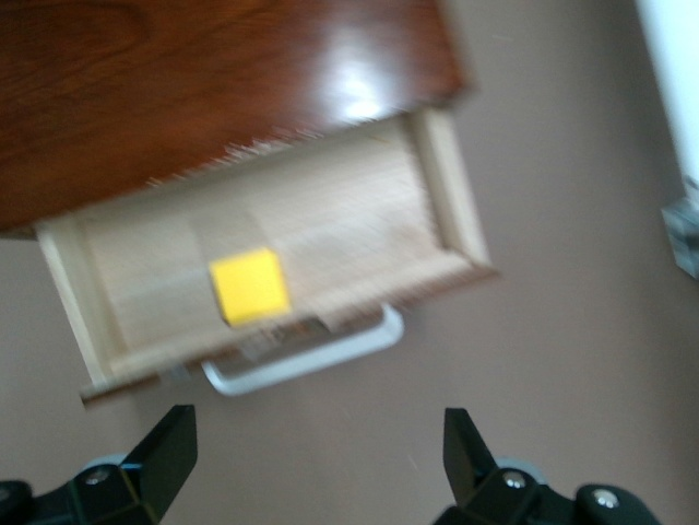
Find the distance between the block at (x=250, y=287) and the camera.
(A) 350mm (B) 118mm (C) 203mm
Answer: (A) 350mm
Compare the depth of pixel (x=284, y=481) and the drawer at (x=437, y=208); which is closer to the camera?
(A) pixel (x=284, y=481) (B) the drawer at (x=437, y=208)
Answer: (B) the drawer at (x=437, y=208)
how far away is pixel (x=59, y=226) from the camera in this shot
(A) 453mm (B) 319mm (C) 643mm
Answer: (B) 319mm
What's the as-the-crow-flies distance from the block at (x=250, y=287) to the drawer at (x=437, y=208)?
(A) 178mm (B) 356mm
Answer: (A) 178mm
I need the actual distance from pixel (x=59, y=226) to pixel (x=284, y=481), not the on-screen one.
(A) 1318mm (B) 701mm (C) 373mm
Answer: (C) 373mm
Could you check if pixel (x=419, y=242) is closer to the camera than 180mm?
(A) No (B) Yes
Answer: (A) No
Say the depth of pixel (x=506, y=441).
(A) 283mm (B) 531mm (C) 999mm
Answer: (B) 531mm
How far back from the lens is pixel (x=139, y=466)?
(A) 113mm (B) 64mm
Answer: (A) 113mm
